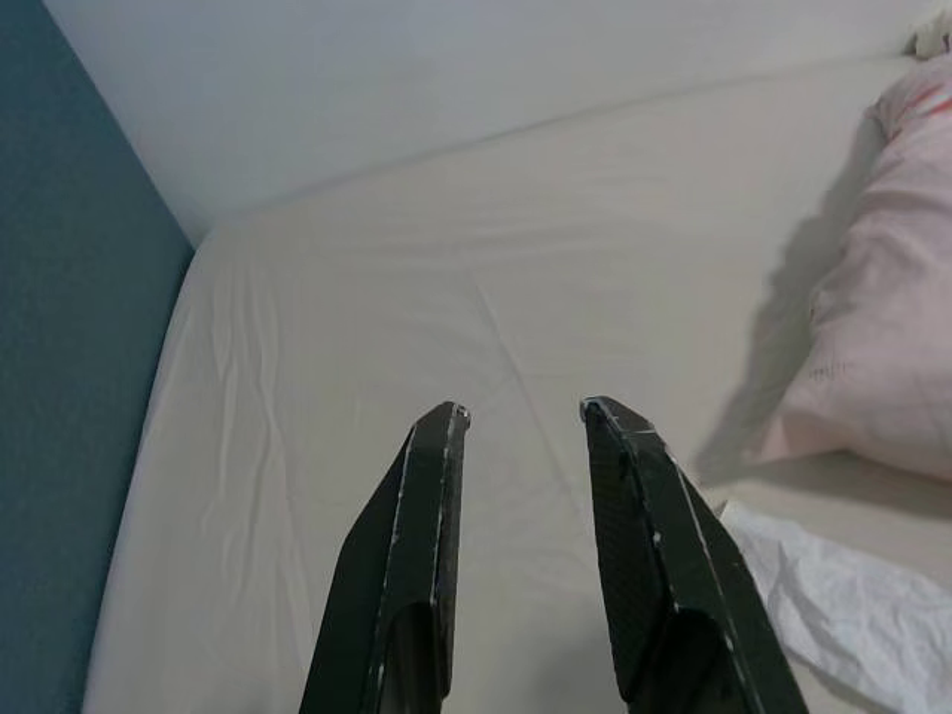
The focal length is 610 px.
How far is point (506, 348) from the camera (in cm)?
60.7
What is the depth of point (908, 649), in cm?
35.1
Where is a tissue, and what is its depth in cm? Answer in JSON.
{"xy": [835, 603], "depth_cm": 37.4}
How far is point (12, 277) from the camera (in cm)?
48.9
